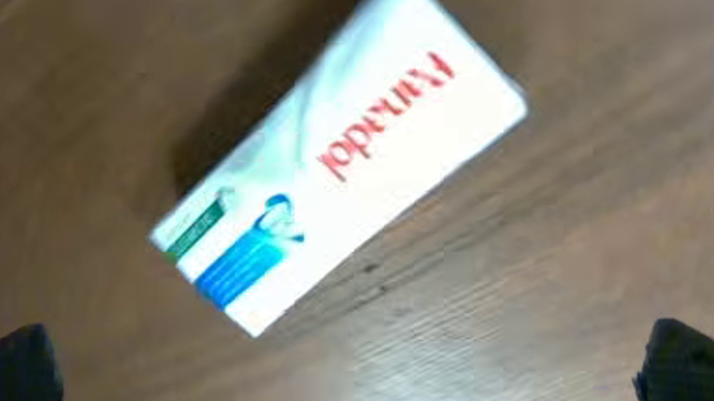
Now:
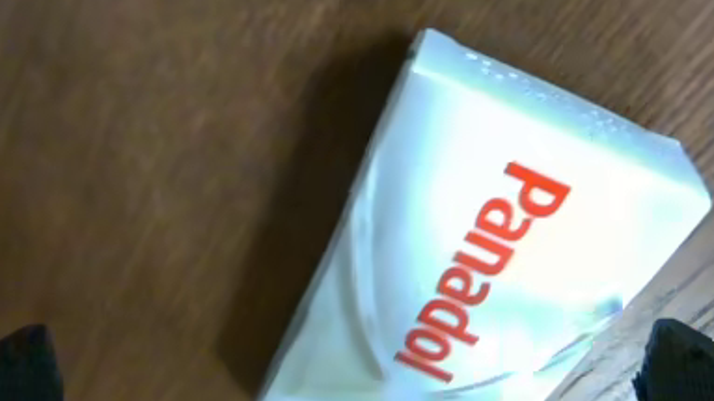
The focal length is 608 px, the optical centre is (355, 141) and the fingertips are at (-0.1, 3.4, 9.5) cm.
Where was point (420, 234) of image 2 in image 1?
[365, 78]
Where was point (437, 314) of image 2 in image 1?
[354, 133]
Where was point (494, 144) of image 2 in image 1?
[427, 36]
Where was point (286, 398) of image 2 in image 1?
[230, 174]
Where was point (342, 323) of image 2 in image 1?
[293, 125]
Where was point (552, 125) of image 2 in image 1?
[460, 38]
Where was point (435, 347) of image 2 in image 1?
[344, 156]
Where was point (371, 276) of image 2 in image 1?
[324, 99]
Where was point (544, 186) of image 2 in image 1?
[444, 69]
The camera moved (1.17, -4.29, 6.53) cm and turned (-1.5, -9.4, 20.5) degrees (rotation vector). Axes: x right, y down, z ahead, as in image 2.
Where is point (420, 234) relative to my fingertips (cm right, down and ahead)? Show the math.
Match in image 1: (365, 78)
Lens distortion: small
With the camera's turn undone = (365, 78) rotated by (1.5, 9.4, -20.5) degrees = (438, 44)
Shift in y = 44 - 234 = -190 px
Pixels from centre = 44 - 141 = -97 px
Depth = (focal length * move down - pixels from centre * move ahead) / shift = (608 * (-4.29) - (-97) * 6.53) / (-190) = (-2608.32 - (-633.41)) / (-190) = -1974.91 / (-190) = 10.4 cm
Right of the camera = (x - centre x) * depth / focal length = (420 - 355) * 10.4 / 608 = 1.1 cm
Down from the camera = (y - centre y) * depth / focal length = (234 - 141) * 10.4 / 608 = 1.6 cm
From the fingertips = (right, down, depth) - fingertips = (1.1, 1.6, 10.4) - (-0.1, 3.4, 9.5) = (1.2, -1.8, 0.9) cm
Between the fingers? no
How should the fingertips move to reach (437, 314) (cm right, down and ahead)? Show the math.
Match in image 1: (354, 133)
Lens distortion: small
With the camera's turn undone = (354, 133) rotated by (1.5, 9.4, -20.5) degrees = (447, 100)
Shift in y = 100 - 314 = -214 px
Pixels from centre = 100 - 141 = -41 px
Depth = (focal length * move down - pixels from centre * move ahead) / shift = (608 * (-4.29) - (-41) * 6.53) / (-214) = (-2608.32 - (-267.73)) / (-214) = -2340.59 / (-214) = 10.9 cm
Right of the camera = (x - centre x) * depth / focal length = (437 - 355) * 10.9 / 608 = 1.5 cm
Down from the camera = (y - centre y) * depth / focal length = (314 - 141) * 10.9 / 608 = 3.1 cm
From the fingertips = (right, down, depth) - fingertips = (1.5, 3.1, 10.9) - (-0.1, 3.4, 9.5) = (1.6, -0.3, 1.4) cm
Between the fingers? maybe
